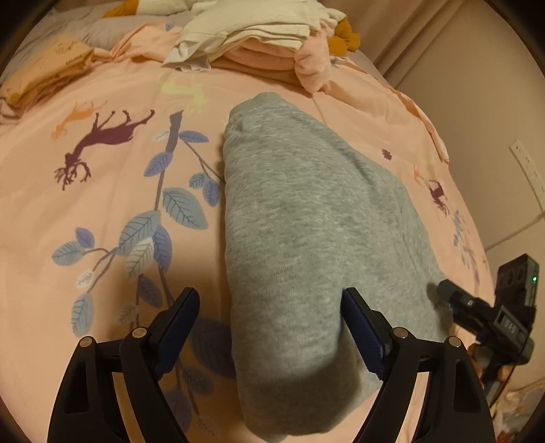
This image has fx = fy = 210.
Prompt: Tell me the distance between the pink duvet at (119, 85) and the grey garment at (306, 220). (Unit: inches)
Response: 12.4 in

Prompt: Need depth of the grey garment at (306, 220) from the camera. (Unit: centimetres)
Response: 11.6 cm

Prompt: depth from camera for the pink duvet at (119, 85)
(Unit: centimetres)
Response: 18.0 cm

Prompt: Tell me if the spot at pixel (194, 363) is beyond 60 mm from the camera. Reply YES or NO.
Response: YES

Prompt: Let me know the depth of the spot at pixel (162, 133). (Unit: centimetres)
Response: 17.2 cm

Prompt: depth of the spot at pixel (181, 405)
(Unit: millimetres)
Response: 86 mm

